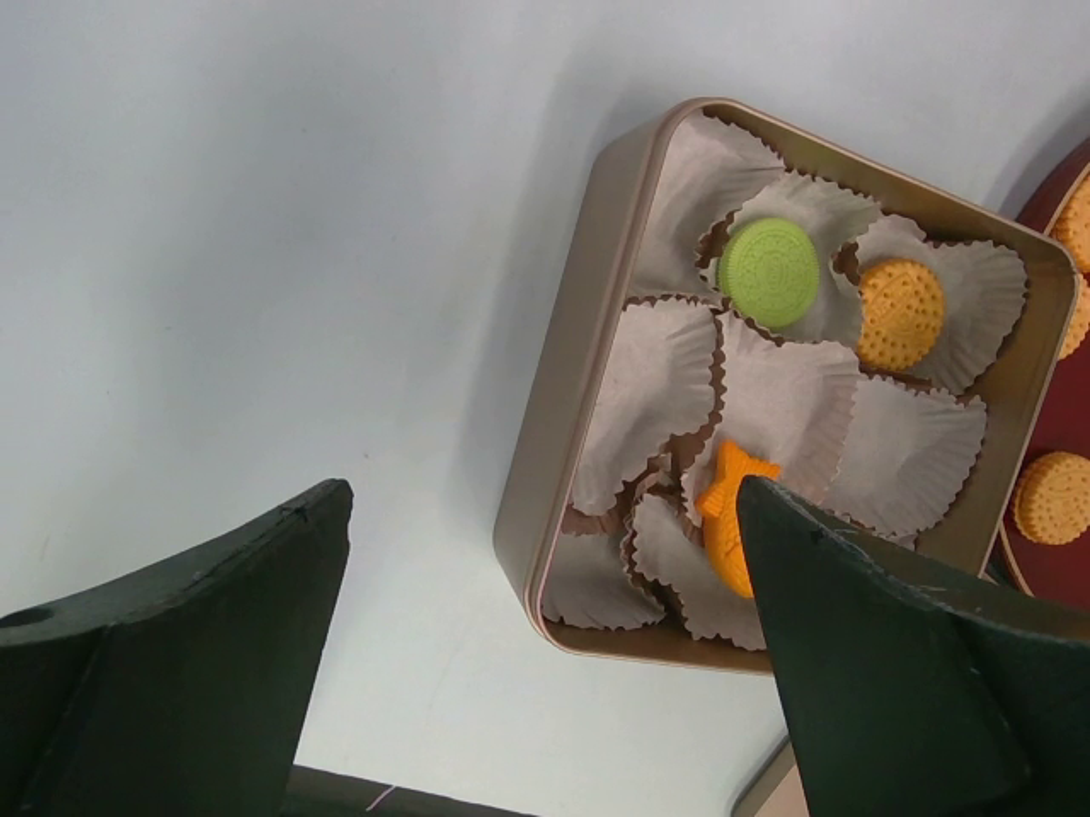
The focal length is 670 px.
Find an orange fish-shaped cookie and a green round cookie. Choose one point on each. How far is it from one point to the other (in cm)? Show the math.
Orange fish-shaped cookie: at (717, 502), depth ≈ 26.5 cm
Green round cookie: at (770, 271), depth ≈ 26.4 cm
Gap in the image plane ≈ 9.4 cm
Depth gap = 26.5 − 26.4 = 0.1 cm
Total distance = √(gap in the image plane² + depth gap²) = √(9.4² + 0.1²) = 9.4 cm
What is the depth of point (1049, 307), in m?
0.260
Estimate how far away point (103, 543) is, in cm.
22.3
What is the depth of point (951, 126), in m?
0.289
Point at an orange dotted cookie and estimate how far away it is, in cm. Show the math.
Pixel: (898, 288)
Edge pixels: (898, 370), (904, 260)
Span in the image = √((904 − 898)² + (370 − 260)²) = 110 px
True span ≈ 4.7 cm
Distance = focal length × true span ÷ span in the image = 670 × 4.7 ÷ 110 = 28.6 cm
